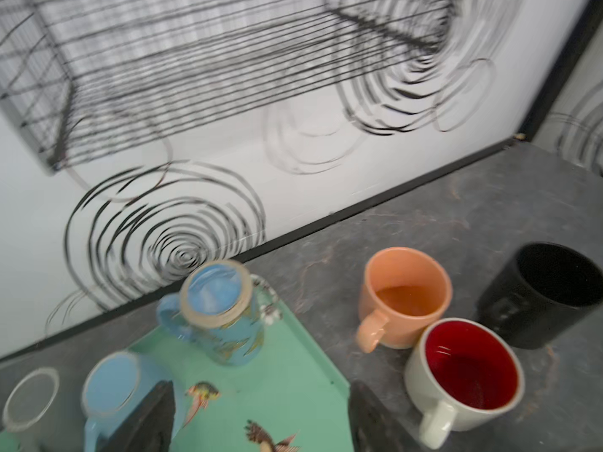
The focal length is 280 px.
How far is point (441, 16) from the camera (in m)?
0.400
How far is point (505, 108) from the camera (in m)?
0.565
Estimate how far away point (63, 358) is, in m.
0.421
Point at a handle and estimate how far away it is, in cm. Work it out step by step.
Location: (371, 327)
Edge pixels: (359, 347), (382, 313)
Size in pixels = √((382 − 359)² + (347 − 313)²) = 41 px
Real size ≈ 4.3 cm
Depth = focal length × real size ÷ size in pixels = 280 × 4.3 ÷ 41 = 29.4 cm
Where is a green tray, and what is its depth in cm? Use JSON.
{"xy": [287, 392], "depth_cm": 34.5}
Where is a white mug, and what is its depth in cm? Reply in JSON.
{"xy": [464, 377], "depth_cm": 31.9}
